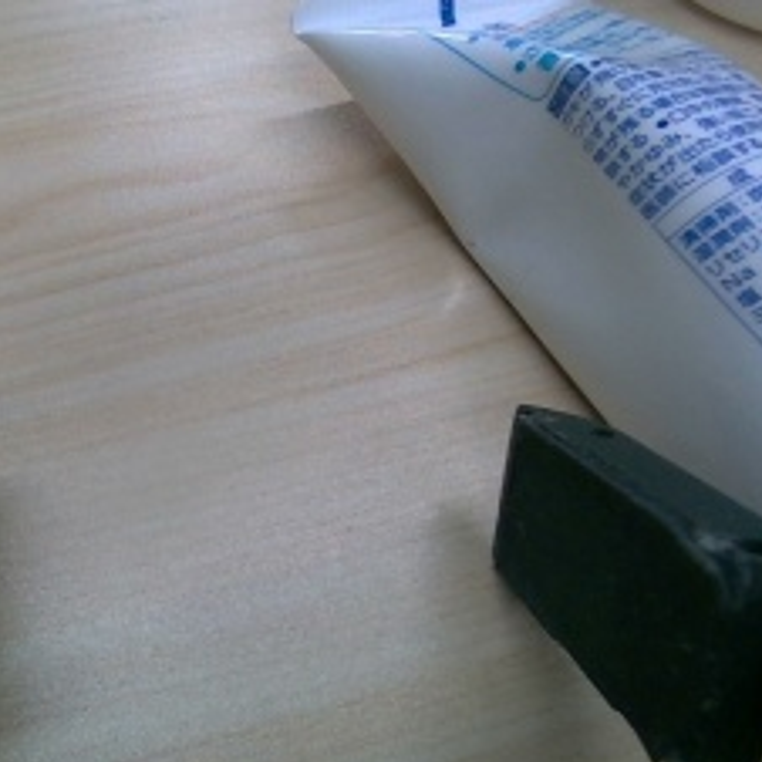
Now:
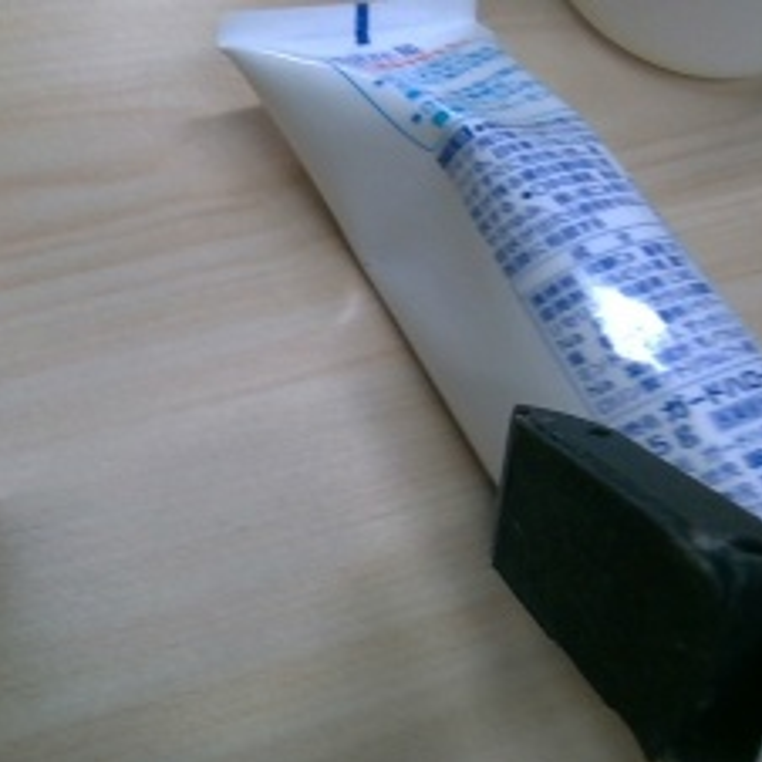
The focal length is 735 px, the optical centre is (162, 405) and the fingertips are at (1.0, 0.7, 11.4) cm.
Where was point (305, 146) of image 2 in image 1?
[393, 123]
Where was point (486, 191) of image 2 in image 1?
[611, 128]
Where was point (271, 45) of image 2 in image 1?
[352, 25]
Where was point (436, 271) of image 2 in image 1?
[556, 230]
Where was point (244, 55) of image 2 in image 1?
[322, 38]
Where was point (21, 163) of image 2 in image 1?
[98, 167]
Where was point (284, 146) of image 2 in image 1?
[375, 136]
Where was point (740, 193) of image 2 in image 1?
out of view
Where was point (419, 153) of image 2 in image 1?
[526, 104]
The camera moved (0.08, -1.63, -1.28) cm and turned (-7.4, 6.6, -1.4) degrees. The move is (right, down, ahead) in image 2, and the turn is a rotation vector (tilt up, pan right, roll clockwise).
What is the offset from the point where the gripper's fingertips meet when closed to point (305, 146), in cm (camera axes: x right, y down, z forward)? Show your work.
In image 1: (393, 123)
Lens distortion: small
Corrected for the turn = (393, 123) rotated by (7.4, -6.6, 1.4) degrees = (322, 23)
Disparity in y = 23 - 146 = -123 px
Pixels from centre = 23 - 405 = -382 px
Depth = (focal length * move down - pixels from centre * move ahead) / disparity = (735 * (-1.63) - (-382) * (-1.28)) / (-123) = (-1198.05 - 488.96) / (-123) = -1687.01 / (-123) = 13.7 cm
Right of the camera = (x - centre x) * depth / focal length = (305 - 162) * 13.7 / 735 = 2.7 cm
Down from the camera = (y - centre y) * depth / focal length = (146 - 405) * 13.7 / 735 = -4.8 cm
Offset = (right, down, depth) - fingertips = (2.7, -4.8, 13.7) - (1.0, 0.7, 11.4) = (1.7, -5.5, 2.3) cm
Between the fingers? no
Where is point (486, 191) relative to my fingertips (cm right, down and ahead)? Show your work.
In image 1: (611, 128)
Lens distortion: small
Corrected for the turn = (611, 128) rotated by (7.4, -6.6, 1.4) degrees = (531, 45)
Disparity in y = 45 - 191 = -146 px
Pixels from centre = 45 - 405 = -360 px
Depth = (focal length * move down - pixels from centre * move ahead) / disparity = (735 * (-1.63) - (-360) * (-1.28)) / (-146) = (-1198.05 - 460.8) / (-146) = -1658.85 / (-146) = 11.4 cm
Right of the camera = (x - centre x) * depth / focal length = (486 - 162) * 11.4 / 735 = 5.0 cm
Down from the camera = (y - centre y) * depth / focal length = (191 - 405) * 11.4 / 735 = -3.3 cm
Offset = (right, down, depth) - fingertips = (5.0, -3.3, 11.4) - (1.0, 0.7, 11.4) = (4.0, -4.0, 0.0) cm
Between the fingers? no
